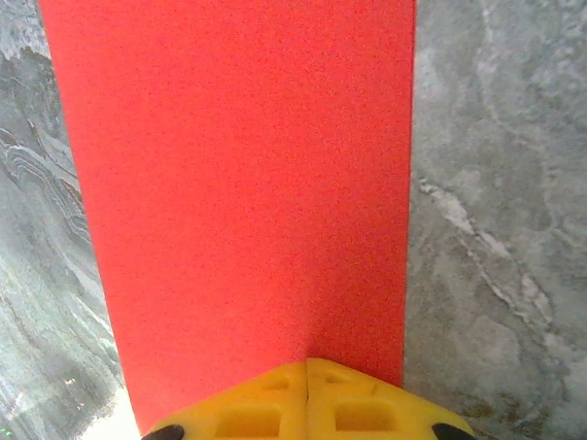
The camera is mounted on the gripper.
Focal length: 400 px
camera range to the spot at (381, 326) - 8 cm
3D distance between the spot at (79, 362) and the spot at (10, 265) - 6 cm
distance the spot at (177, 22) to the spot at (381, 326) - 8 cm
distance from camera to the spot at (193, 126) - 9 cm
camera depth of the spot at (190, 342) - 12 cm
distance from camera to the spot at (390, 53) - 6 cm
